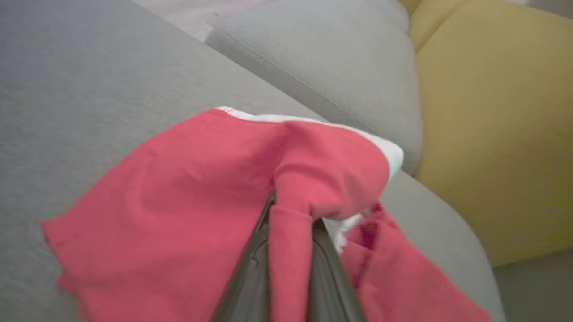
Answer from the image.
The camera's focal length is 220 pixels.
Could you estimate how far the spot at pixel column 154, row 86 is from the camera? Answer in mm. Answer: 230
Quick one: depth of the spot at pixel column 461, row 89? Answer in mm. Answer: 554
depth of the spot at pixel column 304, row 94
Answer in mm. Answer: 449
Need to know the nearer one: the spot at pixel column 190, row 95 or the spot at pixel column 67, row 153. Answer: spot at pixel column 67, row 153
